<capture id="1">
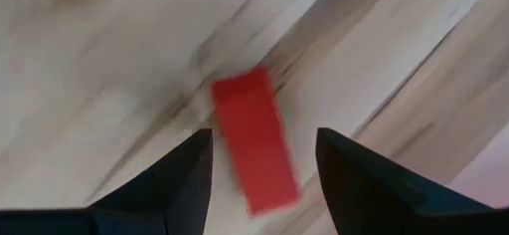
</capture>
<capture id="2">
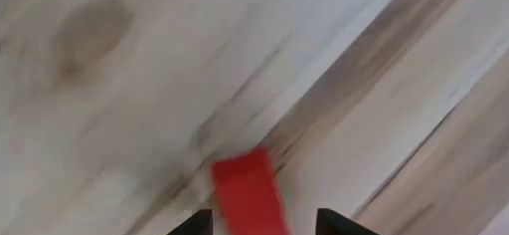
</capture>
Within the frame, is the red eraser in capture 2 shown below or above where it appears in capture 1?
below
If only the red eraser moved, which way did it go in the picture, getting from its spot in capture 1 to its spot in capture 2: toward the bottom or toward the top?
toward the bottom
